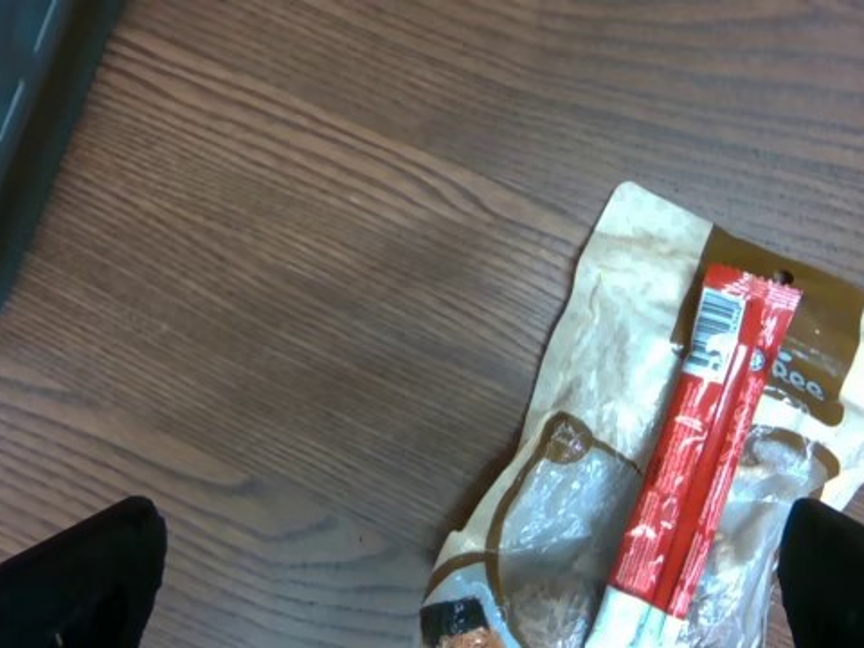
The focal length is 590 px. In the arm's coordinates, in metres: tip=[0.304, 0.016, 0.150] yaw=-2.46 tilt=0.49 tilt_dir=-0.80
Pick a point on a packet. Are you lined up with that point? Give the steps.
Packet: at (848, 413)
Going straight down, the gripper lands at: (478, 416)
Offset right in the image ≈ 0.141 m
Offset up in the image ≈ 0.007 m
Image right, in the arm's axes = (cos(yaw), sin(yaw)) = (cos(-2.46), sin(-2.46)) = (-0.777, -0.630)
Image up, in the arm's axes = (-sin(yaw), cos(yaw)) = (0.630, -0.777)
Move = offset right × image right + offset up × image up = 0.141 × (-0.777, -0.630) + 0.007 × (0.630, -0.777) = (-0.105, -0.094) m
New position = tip + move = (0.304, 0.016) + (-0.105, -0.094) = (0.199, -0.078) m
Length of the move = √((-0.105)² + (-0.094)²) = 0.141 m
Lined up (within 0.02 m)? 0.141 ≥ 0.02, so no
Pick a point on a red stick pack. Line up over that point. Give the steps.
Red stick pack: at (747, 305)
Going straight down, the gripper lands at: (478, 416)
Offset right in the image ≈ 0.099 m
Offset up in the image ≈ 0.047 m
Image right, in the arm's axes = (cos(yaw), sin(yaw)) = (cos(-2.46), sin(-2.46)) = (-0.777, -0.630)
Image up, in the arm's axes = (-sin(yaw), cos(yaw)) = (0.630, -0.777)
Move = offset right × image right + offset up × image up = 0.099 × (-0.777, -0.630) + 0.047 × (0.630, -0.777) = (-0.047, -0.099) m
New position = tip + move = (0.304, 0.016) + (-0.047, -0.099) = (0.257, -0.083) m
Length of the move = √((-0.047)² + (-0.099)²) = 0.110 m
Lined up already (within 0.02 m)? 0.110 ≥ 0.02, so no
